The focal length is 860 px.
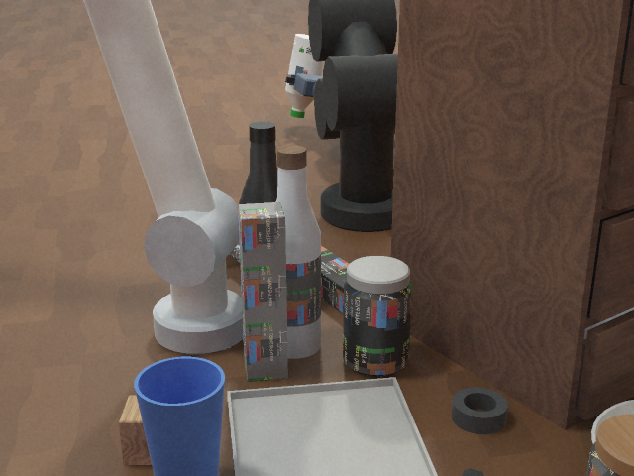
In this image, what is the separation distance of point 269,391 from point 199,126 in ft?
3.359

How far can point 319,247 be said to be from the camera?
92.0 cm

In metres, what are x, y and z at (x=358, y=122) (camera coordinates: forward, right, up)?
(1.236, 0.059, 0.166)

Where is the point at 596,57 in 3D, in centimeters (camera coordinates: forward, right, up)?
(70.2, 22.8, 14.7)

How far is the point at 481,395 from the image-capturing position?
0.855m

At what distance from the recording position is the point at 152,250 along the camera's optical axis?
36.42 inches

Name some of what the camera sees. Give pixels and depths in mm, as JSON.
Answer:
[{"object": "jar", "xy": [376, 315], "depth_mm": 881}, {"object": "bottle", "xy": [300, 254], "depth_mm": 902}]

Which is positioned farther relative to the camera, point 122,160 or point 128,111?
point 122,160

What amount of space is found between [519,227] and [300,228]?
0.224m

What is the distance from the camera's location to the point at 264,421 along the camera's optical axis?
0.837 metres

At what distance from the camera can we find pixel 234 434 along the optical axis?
2.640ft

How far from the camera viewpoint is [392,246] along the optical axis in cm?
98.6

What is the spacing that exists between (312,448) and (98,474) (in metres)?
0.194

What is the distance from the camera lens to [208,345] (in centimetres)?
95.1

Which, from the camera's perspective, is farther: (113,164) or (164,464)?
(113,164)

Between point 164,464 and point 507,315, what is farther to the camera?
point 507,315

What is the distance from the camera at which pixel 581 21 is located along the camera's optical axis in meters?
0.706

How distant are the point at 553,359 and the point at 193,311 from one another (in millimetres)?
389
